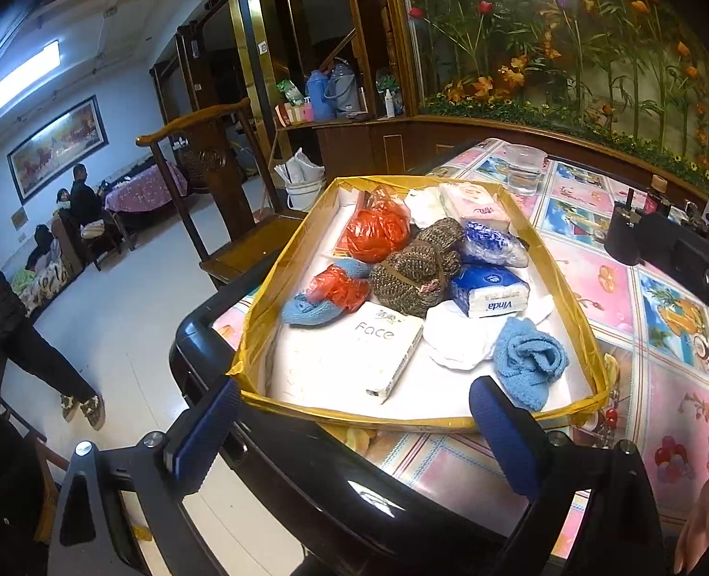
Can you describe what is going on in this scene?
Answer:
A shallow box with yellow edges sits on a table with a colorful patterned cover, holding tissue packs, yarn, cloths and red plastic bags. Two dark gripper arms reach in from the bottom of the view. Behind the table is a room with wooden chairs, a framed picture on the wall and people in the background.
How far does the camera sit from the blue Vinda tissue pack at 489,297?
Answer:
18.6 centimeters.
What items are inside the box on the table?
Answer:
Tissue packs, brown yarn, red plastic bags, blue cloth items, white crumpled material
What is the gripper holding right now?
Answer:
The grippers are not holding anything.
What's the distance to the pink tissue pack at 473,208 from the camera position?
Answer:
24.4 centimeters.
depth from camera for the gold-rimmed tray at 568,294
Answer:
17.6 centimeters.
